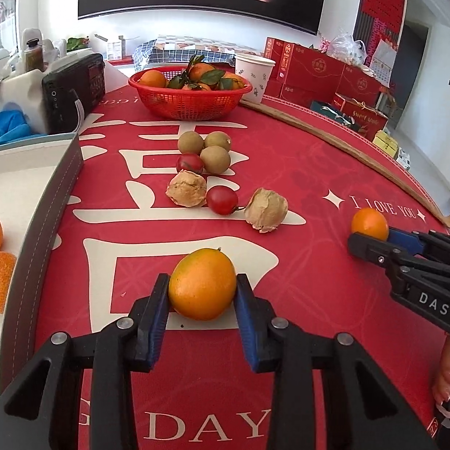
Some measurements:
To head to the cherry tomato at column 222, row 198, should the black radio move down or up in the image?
down
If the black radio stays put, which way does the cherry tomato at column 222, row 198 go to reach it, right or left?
left
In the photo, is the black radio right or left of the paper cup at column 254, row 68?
left
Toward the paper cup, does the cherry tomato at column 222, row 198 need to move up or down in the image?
up
